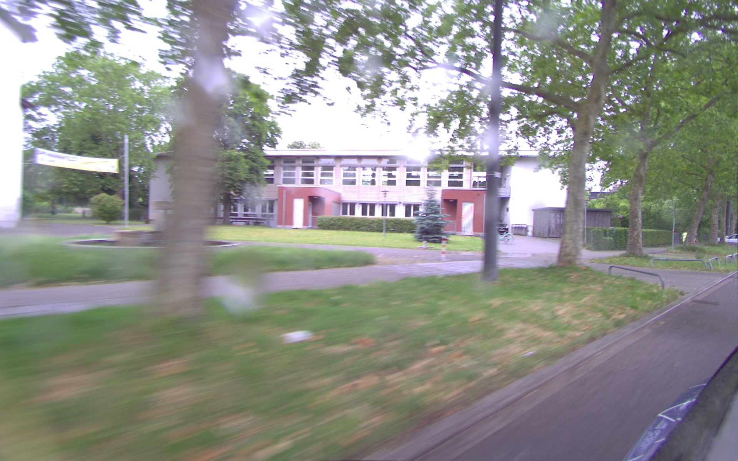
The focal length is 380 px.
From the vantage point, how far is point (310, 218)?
37.3 meters

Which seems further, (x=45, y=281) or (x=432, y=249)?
(x=432, y=249)

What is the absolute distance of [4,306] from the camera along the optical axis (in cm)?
536

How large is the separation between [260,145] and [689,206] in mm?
57830

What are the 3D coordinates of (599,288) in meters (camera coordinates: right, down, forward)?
(5.25, 1.34, 8.51)

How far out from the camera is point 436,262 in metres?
13.3

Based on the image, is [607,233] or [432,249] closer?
[432,249]

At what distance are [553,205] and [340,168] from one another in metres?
23.0

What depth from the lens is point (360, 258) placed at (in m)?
11.9

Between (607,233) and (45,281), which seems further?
(607,233)

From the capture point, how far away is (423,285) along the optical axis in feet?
27.1

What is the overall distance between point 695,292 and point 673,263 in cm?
788

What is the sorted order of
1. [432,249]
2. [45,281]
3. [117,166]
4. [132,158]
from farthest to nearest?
[117,166]
[132,158]
[432,249]
[45,281]

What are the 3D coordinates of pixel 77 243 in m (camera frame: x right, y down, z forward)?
(-7.55, 0.44, 10.04)

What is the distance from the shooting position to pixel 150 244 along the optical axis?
11.8 metres

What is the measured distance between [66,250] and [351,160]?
137 feet

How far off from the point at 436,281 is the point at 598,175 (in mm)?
22685

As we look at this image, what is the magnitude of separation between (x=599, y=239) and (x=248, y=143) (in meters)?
29.5

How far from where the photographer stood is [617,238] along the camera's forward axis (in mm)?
27208

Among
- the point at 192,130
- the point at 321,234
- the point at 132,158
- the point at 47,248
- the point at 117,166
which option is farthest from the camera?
the point at 117,166

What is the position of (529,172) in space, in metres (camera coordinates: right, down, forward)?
(17.25, -5.37, 39.79)

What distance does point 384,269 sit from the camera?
35.9ft

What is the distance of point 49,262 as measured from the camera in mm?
8017
